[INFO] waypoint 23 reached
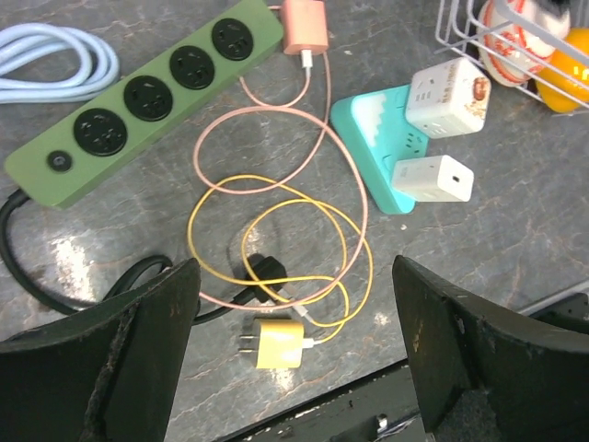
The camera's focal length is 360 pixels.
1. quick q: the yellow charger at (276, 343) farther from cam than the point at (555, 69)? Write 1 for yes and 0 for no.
0
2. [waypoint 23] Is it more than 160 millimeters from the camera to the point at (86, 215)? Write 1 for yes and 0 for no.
1
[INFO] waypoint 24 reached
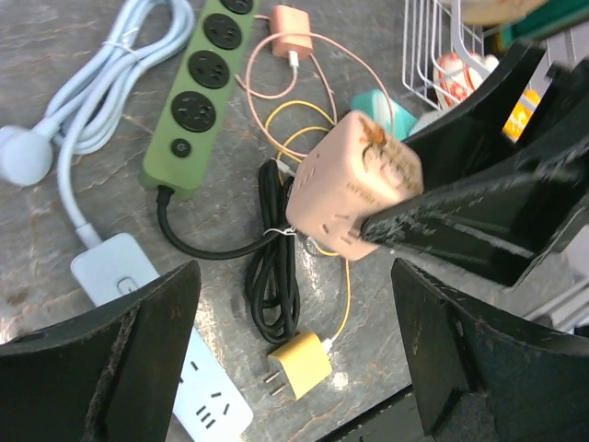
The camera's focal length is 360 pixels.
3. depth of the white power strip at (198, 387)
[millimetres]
259 millimeters.
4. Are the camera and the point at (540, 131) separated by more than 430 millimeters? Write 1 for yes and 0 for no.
0
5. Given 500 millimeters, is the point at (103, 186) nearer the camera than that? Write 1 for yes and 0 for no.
1
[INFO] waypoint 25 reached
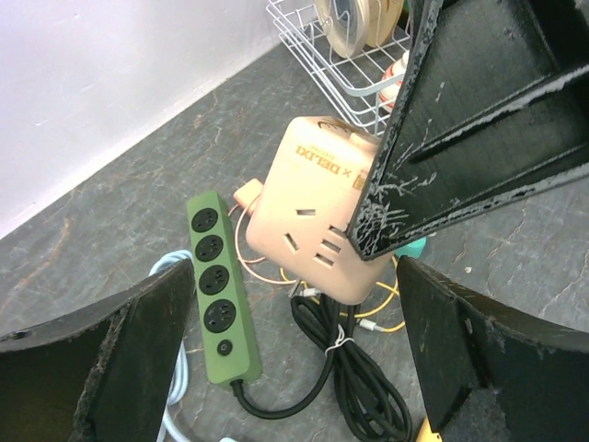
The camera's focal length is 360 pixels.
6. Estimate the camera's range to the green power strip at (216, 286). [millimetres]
397 millimeters.
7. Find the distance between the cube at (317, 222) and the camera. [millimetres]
133 millimeters.
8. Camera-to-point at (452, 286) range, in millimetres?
108 millimeters.
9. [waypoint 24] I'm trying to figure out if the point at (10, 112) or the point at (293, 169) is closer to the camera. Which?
The point at (10, 112).
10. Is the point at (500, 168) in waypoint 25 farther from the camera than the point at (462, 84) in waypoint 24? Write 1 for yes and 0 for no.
0
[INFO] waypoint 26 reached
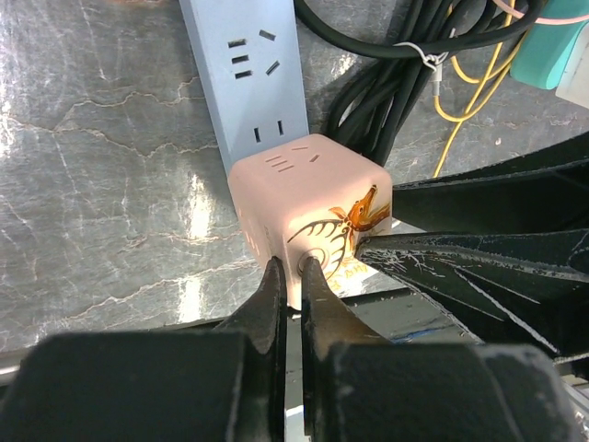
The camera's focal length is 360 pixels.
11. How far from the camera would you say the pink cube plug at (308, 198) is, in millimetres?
138 millimeters.
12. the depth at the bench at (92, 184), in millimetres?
174 millimeters.
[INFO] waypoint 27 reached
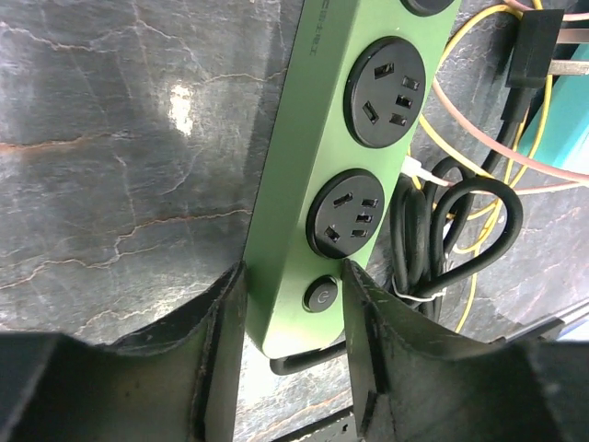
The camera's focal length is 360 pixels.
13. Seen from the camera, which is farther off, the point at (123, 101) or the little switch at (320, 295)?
The little switch at (320, 295).
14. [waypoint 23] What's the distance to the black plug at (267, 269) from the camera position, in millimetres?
317 millimeters.
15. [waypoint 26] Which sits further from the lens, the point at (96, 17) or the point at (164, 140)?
The point at (164, 140).
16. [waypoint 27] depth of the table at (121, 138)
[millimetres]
110 millimeters.
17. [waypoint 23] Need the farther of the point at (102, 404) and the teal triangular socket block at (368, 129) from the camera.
The teal triangular socket block at (368, 129).
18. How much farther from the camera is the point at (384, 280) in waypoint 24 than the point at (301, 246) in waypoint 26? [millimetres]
276 millimeters.
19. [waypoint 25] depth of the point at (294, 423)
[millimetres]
333 millimeters.
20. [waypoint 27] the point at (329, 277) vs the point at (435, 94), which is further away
The point at (435, 94).
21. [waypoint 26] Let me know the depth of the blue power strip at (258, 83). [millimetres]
162 millimeters.
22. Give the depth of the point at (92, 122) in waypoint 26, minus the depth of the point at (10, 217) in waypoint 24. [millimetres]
-80 millimeters.
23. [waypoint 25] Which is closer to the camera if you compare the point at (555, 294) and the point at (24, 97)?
The point at (555, 294).
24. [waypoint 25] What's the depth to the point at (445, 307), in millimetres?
101 millimeters.
